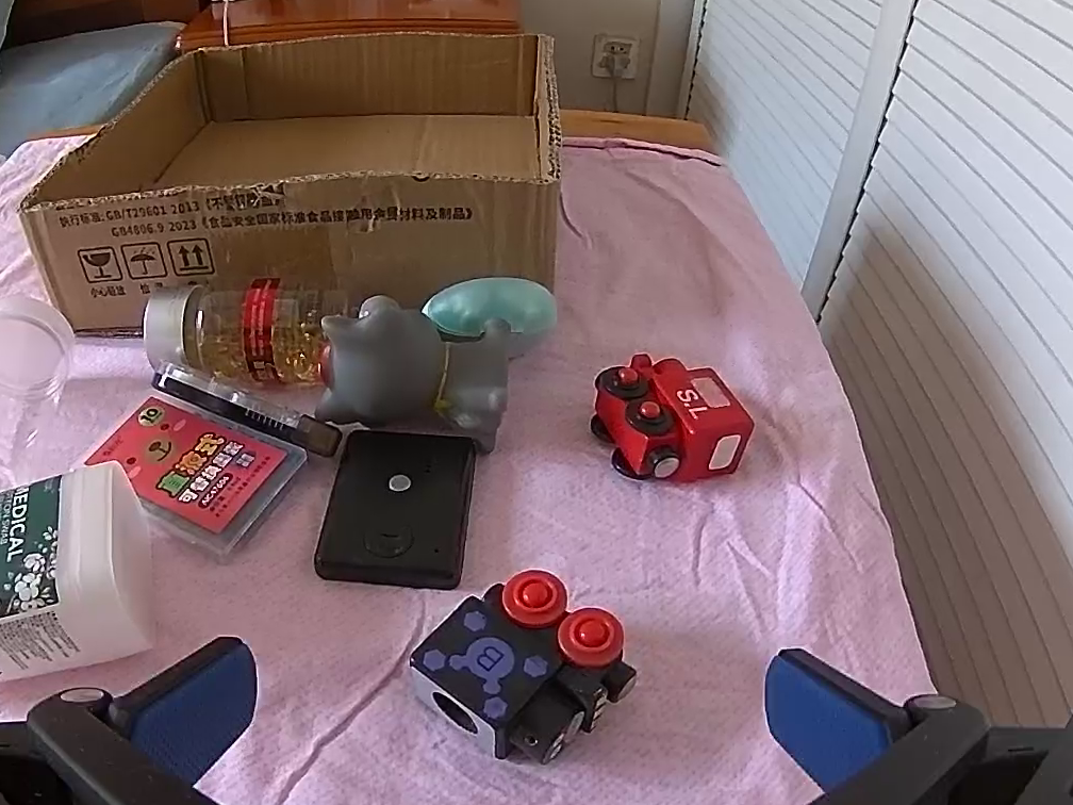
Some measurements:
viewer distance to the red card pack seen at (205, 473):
286 mm.
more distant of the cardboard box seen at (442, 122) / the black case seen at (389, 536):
The cardboard box.
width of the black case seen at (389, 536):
50 mm.
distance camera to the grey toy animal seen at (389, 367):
283 mm.
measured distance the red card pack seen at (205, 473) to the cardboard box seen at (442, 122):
326 mm.
